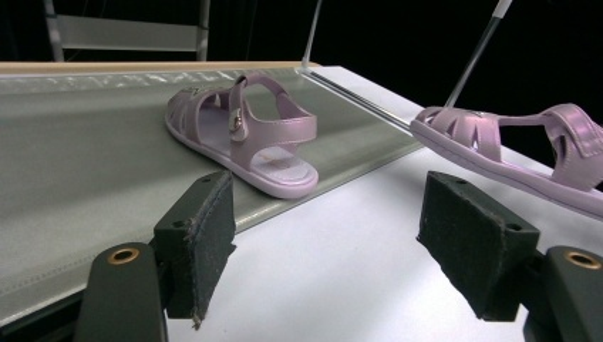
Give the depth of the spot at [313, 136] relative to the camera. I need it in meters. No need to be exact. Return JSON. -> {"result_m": 0.23}
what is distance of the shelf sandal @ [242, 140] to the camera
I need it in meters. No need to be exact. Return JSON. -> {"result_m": 0.23}
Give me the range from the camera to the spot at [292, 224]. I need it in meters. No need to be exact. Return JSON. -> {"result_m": 0.24}
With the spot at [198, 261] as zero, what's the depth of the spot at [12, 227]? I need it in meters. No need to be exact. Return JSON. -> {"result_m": 0.10}
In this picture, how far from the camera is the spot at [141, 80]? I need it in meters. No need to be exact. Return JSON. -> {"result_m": 0.36}
